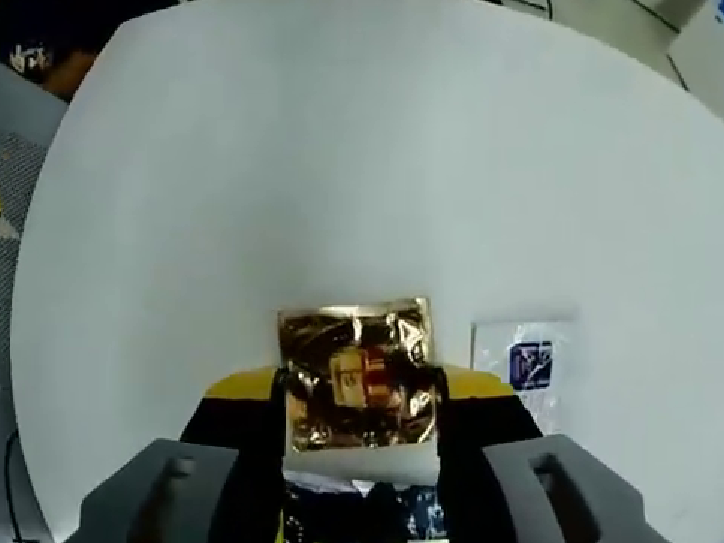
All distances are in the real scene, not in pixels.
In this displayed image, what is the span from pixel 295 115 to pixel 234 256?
77mm

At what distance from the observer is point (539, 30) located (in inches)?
6.23

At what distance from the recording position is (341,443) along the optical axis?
12.6cm

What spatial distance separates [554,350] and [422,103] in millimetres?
143

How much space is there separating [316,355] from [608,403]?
0.534 ft

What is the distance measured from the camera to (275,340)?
13.1 cm

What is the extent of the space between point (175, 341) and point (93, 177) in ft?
0.404

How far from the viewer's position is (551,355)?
0.431 feet

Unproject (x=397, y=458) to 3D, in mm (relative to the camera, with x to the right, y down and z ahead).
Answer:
(16, 85, 124)

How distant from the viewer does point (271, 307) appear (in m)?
0.133

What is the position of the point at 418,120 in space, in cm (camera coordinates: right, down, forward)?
(2.9, -7.5, 14.5)

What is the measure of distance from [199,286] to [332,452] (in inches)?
3.78

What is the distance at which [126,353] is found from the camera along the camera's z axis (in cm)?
12.8

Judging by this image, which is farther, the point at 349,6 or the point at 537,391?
the point at 349,6

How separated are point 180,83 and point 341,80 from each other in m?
0.106

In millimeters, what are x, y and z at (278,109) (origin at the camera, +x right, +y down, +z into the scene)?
(-44, -83, 146)

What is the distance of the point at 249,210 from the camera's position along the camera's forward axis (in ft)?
0.453

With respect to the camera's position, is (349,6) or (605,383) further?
(349,6)

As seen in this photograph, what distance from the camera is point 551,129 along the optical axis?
0.479 ft

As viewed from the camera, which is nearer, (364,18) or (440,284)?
(440,284)

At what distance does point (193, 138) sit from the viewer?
0.144m
